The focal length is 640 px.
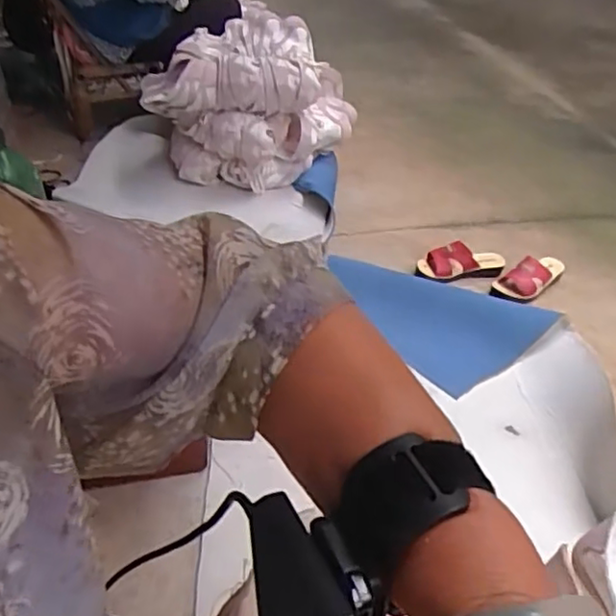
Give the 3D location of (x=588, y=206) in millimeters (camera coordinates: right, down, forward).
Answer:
(833, -303, 1903)

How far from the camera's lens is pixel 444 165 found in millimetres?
2000

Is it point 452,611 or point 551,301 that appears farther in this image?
point 551,301

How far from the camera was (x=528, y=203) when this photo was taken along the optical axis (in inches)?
75.50

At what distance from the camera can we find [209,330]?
265 mm

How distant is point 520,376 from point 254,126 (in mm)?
935

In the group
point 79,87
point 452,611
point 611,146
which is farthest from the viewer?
point 611,146

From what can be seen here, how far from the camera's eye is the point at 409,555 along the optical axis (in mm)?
209

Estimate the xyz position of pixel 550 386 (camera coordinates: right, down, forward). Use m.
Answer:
(0.488, 0.158, 1.297)

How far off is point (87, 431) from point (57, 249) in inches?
4.32

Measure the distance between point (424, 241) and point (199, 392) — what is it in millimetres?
1567

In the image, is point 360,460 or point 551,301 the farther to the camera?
point 551,301

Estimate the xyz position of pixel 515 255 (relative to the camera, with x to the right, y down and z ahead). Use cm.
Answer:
(55.1, -14.1, 170.1)

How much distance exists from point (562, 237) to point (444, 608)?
5.528 ft

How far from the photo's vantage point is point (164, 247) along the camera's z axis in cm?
27.1

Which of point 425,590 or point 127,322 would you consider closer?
point 425,590

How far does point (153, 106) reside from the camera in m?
1.703

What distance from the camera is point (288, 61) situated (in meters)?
1.655

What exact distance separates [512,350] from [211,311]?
1.249 metres

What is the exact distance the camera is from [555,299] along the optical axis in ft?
5.192

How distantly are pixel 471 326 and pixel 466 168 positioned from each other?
0.733 meters

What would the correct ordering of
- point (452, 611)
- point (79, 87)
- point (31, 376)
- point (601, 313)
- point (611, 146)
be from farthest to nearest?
1. point (611, 146)
2. point (79, 87)
3. point (601, 313)
4. point (31, 376)
5. point (452, 611)

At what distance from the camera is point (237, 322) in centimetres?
26.8
